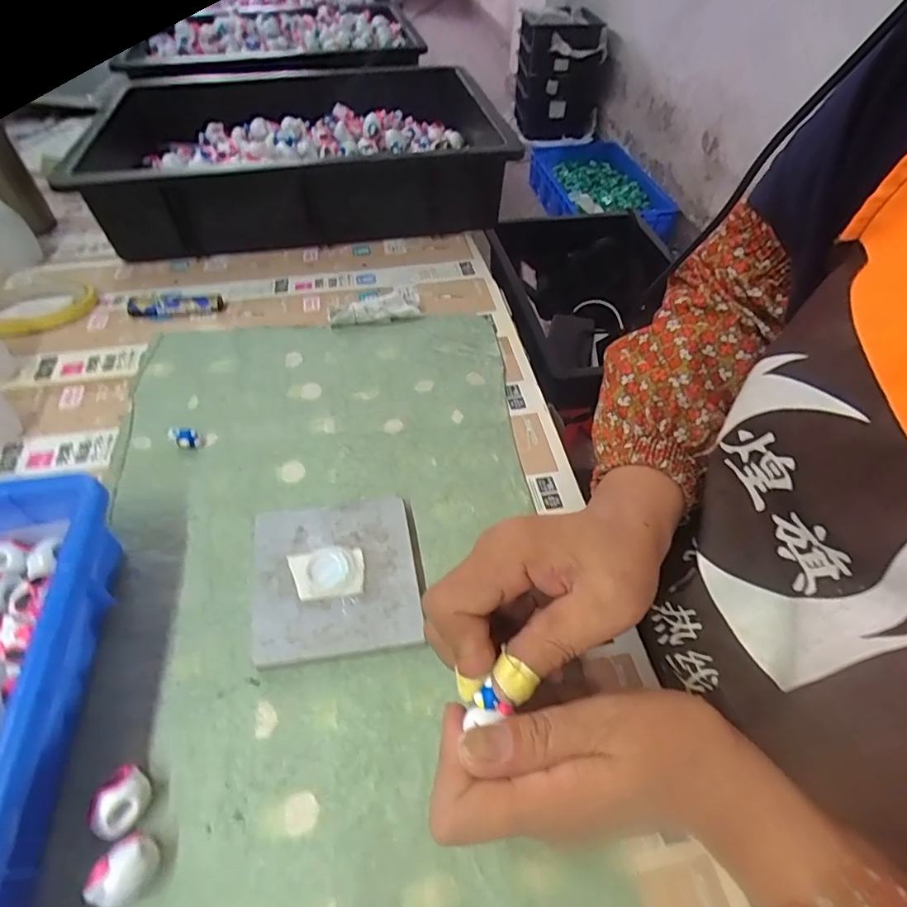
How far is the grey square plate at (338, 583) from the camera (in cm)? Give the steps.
Edges: (252, 583), (423, 583)
True span ~ 10.6 cm
Span in pixels = 423 - 252 = 171 px
Focal length ~ 520 px
Distance = focal length * true span / span in pixels = 520 * 10.6 / 171 = 32.2 cm
